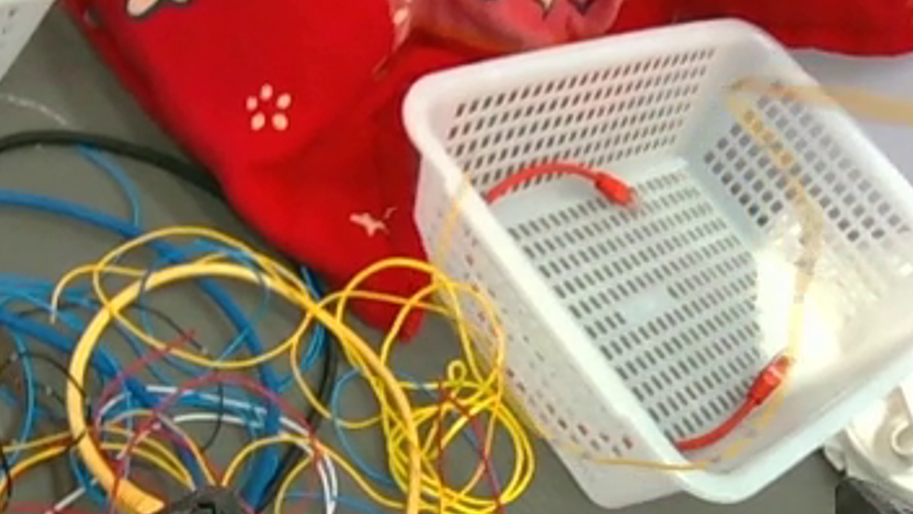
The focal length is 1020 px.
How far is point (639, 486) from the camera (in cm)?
51.1
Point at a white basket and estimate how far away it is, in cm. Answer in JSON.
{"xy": [644, 312], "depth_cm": 65.1}
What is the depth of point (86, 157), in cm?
52.0
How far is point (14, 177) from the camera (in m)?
0.494
